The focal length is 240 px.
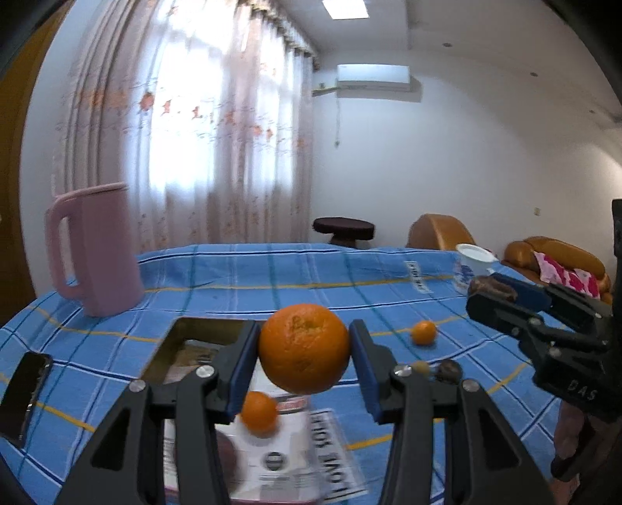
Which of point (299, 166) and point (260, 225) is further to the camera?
point (299, 166)

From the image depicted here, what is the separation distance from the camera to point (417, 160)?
2155mm

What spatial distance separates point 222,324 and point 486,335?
1.310 ft

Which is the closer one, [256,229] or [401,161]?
[256,229]

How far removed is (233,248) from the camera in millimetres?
475

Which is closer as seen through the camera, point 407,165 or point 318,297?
point 318,297

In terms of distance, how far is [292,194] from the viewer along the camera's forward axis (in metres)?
2.23

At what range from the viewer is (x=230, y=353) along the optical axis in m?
0.09

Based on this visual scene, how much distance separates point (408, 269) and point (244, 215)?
134.6 cm

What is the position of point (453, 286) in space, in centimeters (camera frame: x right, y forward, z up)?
(35.4, 48.5, -4.9)

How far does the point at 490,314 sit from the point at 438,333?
0.24 meters

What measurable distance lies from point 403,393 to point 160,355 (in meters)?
0.23

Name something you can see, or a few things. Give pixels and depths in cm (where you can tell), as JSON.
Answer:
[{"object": "phone", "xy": [23, 392]}, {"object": "open pink tin box", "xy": [202, 330], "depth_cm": 26.3}, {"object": "pink jug", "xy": [93, 249]}, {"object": "small orange", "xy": [259, 418], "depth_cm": 15.9}]

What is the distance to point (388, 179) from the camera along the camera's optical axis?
2.33 meters

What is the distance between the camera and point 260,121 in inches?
61.58

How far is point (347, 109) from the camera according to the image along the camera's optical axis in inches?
87.69

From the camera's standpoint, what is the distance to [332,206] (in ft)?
8.61

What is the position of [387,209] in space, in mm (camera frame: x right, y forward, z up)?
(909, 2432, 618)
